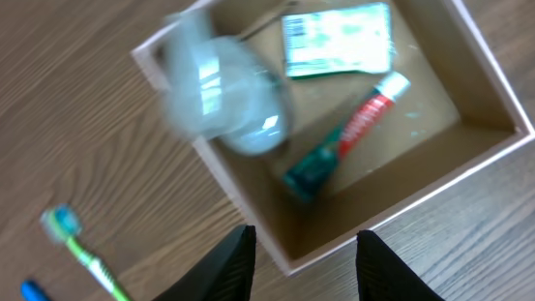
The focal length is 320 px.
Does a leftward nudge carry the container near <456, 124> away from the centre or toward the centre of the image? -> Toward the centre.
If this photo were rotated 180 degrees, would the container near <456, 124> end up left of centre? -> Yes.
